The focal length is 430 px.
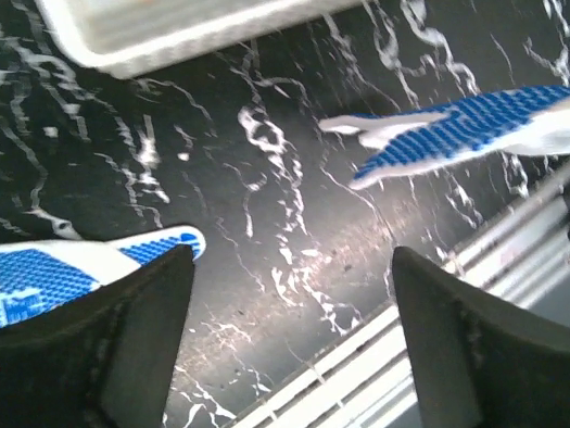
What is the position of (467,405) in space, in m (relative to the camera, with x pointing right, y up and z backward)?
(0.037, -0.039, -0.086)

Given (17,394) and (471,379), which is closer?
(17,394)

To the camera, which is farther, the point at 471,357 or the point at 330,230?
the point at 330,230

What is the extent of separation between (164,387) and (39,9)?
0.929ft

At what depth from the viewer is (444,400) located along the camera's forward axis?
99 mm

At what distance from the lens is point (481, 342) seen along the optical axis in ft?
0.258

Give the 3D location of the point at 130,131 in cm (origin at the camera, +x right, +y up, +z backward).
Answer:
(-11.1, 5.9, -30.8)

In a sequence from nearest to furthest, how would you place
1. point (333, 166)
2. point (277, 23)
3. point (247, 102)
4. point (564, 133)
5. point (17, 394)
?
point (17, 394) < point (564, 133) < point (277, 23) < point (247, 102) < point (333, 166)

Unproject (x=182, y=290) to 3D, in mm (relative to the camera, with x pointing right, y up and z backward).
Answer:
(-33, -25, -139)

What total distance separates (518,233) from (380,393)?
19.9 centimetres

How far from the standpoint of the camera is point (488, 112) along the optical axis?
0.167 m

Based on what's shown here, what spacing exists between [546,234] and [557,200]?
0.115 feet

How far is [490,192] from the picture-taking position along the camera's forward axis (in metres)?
0.388

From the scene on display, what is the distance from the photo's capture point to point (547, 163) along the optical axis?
0.402 metres

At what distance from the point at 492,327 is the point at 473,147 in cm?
9.9

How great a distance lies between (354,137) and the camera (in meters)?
0.350

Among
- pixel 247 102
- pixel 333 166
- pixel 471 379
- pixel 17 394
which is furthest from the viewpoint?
pixel 333 166

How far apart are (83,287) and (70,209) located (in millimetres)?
57

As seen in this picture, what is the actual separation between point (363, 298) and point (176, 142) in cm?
20.0

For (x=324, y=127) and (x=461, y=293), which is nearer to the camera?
(x=461, y=293)

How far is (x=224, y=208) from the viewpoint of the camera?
329mm

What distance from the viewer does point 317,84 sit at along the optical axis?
0.338 metres

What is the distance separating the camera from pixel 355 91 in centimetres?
34.7
